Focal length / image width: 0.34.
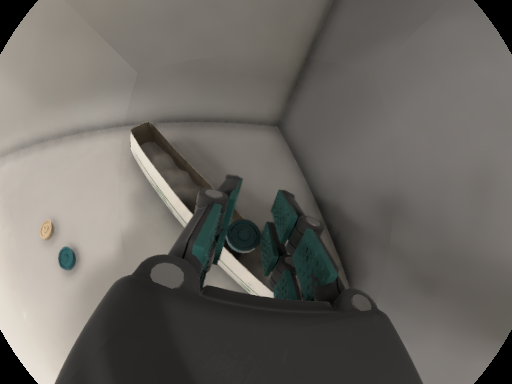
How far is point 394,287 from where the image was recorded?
13.6 centimetres

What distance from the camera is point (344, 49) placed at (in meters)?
0.171

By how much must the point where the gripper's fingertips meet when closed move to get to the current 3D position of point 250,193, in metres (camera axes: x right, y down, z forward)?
(-0.005, -0.020, 0.123)

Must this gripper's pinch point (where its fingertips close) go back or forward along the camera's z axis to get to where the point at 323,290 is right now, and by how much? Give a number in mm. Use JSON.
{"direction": "back", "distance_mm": 73}

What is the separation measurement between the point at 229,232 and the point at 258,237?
0.084 ft

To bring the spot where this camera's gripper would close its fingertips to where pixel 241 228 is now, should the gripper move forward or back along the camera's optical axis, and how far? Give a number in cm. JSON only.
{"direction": "forward", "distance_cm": 2.4}

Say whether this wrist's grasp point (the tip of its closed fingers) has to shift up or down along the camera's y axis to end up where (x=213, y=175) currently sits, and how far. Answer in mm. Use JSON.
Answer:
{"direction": "up", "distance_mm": 46}

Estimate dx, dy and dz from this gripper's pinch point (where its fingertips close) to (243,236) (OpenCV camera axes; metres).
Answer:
(-0.007, 0.016, 0.019)

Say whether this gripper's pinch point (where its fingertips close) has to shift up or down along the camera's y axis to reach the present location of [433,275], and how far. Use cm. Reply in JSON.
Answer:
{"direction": "down", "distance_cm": 6.0}

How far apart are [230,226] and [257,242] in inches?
1.06

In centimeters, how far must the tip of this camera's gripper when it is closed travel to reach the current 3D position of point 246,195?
12.1

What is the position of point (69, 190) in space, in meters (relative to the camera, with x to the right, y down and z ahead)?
(-0.288, -0.002, 0.160)

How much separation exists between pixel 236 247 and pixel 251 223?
2.7 cm

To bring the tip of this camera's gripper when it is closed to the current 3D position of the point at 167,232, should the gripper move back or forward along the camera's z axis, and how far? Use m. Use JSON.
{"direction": "forward", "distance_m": 0.058}

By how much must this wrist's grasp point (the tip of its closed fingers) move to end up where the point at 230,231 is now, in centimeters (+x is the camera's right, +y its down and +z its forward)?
(-1.8, 1.2, 1.8)

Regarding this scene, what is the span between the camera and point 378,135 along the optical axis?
160 mm

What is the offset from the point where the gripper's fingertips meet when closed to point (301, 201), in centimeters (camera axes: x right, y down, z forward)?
(7.5, -0.7, 14.1)

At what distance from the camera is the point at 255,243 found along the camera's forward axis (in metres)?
0.145

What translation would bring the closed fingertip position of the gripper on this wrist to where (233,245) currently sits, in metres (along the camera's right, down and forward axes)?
(-0.015, 0.022, 0.012)

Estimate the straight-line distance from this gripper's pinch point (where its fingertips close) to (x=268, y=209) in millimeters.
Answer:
117
